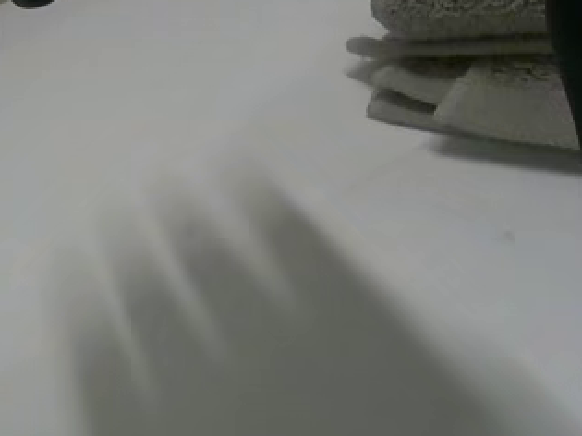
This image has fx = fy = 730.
What distance separates pixel column 152, row 39 from the camera (cm)?
about 43.2 centimetres

Give me the range from the camera to pixel column 272, row 407. (Unit: cm)
about 18.7 centimetres

Please identify which of pixel column 368, row 335 and pixel column 213, row 235 is nearest the camera.
pixel column 368, row 335

Pixel column 483, row 204 — depth (cm)?
about 22.3 centimetres

How far is pixel column 268, row 254 from where the picture was taken (cm)?
about 23.6 centimetres

Along the viewing direction, how far away is pixel column 390, row 137 (cm)?
about 26.6 centimetres

How far are pixel column 213, row 235 and pixel column 390, row 137 from each other (cm)?
about 7.4 centimetres

Give the 3D distance separating pixel column 368, row 335 and pixel column 152, row 39. (Unit: cm)
about 29.3 centimetres

